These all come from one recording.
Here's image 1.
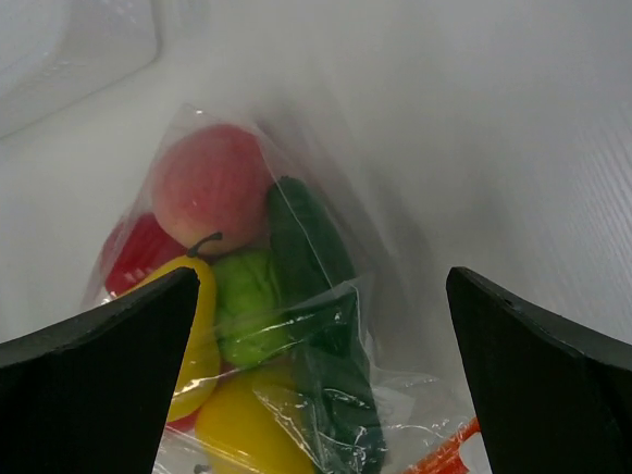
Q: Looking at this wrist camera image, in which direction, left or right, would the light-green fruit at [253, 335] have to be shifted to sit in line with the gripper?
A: right
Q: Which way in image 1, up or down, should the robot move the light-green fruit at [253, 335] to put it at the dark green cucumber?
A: down
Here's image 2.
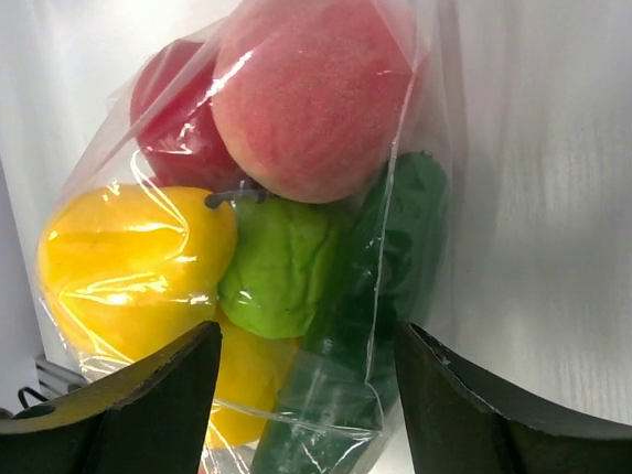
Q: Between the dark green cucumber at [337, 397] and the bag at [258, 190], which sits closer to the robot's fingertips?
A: the dark green cucumber
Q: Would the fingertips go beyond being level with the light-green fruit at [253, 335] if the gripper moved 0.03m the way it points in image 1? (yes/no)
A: yes
